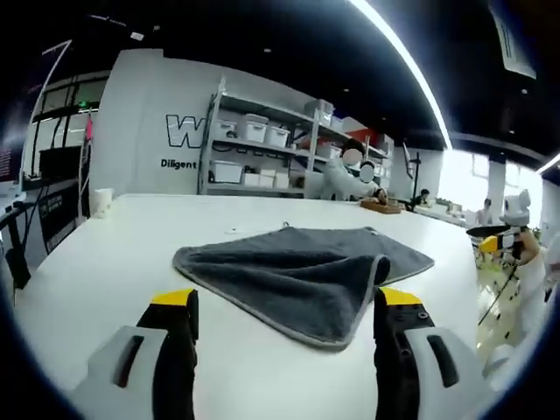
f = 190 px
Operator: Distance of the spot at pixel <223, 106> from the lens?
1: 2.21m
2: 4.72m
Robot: 1
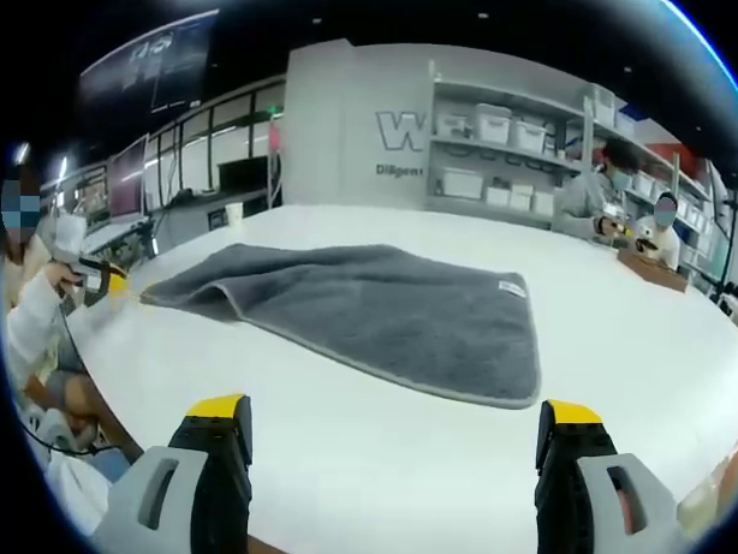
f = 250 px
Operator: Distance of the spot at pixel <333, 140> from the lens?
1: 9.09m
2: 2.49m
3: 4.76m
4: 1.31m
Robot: 2
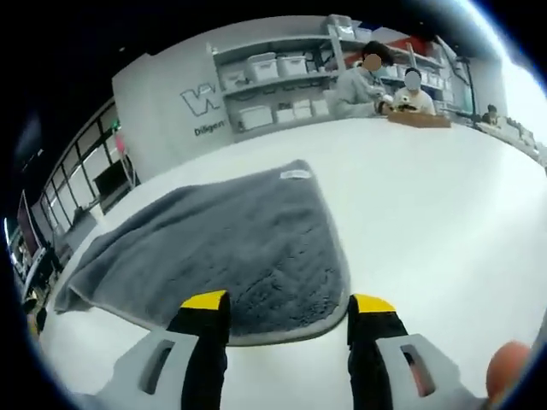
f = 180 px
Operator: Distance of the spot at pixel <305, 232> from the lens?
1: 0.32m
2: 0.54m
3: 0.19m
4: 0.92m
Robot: 3
